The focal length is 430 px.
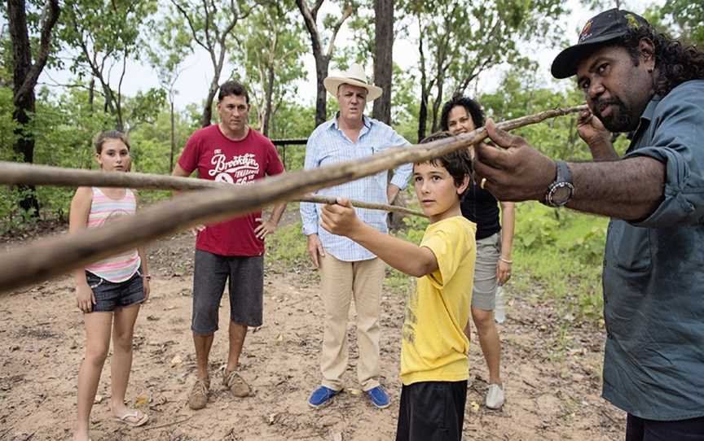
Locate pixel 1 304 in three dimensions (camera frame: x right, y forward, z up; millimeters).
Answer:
(-4005, 4961, -963)

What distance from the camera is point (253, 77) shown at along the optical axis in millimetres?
25016

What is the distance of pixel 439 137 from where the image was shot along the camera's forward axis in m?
2.08

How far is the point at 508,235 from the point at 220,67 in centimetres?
1725

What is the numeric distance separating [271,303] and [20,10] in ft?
28.2

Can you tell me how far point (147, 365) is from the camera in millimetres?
3734

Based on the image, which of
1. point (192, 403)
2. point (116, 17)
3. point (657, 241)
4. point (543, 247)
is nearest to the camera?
point (657, 241)

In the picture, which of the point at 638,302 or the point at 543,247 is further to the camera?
the point at 543,247

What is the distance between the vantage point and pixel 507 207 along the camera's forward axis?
3.16 metres

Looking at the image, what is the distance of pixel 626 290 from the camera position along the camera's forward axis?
1.52m

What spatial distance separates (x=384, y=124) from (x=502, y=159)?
2499 mm

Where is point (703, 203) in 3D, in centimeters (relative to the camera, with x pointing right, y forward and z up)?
(86, 106, 4)

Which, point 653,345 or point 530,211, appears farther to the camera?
point 530,211

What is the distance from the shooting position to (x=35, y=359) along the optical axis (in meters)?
3.79

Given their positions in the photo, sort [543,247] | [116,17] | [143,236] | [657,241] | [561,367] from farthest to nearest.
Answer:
[116,17]
[543,247]
[561,367]
[657,241]
[143,236]

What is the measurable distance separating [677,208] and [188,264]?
6759mm

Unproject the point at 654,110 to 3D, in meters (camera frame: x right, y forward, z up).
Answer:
(0.92, 1.32, 0.34)

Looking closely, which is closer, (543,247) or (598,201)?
(598,201)

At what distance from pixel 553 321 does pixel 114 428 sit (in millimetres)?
4352

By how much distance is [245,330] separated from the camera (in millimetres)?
3355

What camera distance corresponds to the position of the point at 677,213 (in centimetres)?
105

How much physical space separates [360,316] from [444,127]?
5.08 feet

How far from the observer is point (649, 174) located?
1036 mm
